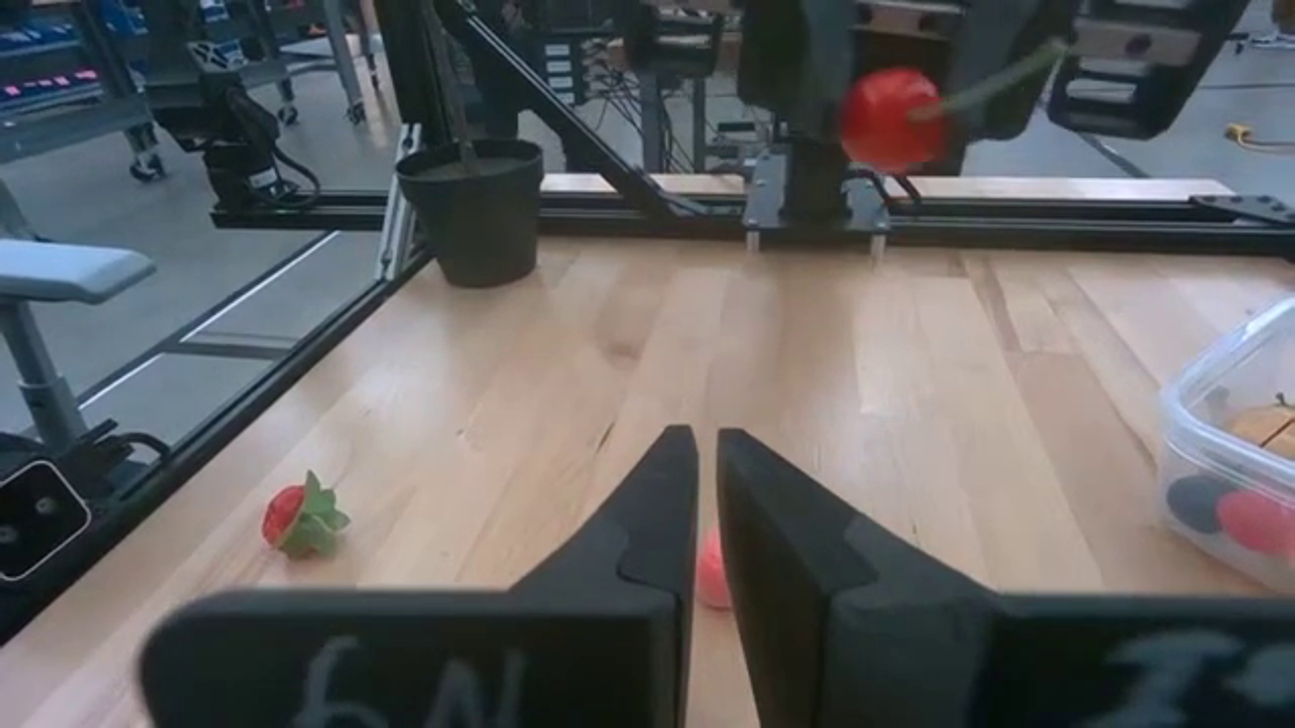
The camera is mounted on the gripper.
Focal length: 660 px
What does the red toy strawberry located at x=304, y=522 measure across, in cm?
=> roughly 4 centimetres
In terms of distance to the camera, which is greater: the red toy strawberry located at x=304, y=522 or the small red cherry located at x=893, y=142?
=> The red toy strawberry is farther.
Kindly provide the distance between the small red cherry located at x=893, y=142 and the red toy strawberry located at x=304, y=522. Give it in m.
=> Close to 0.30 metres.
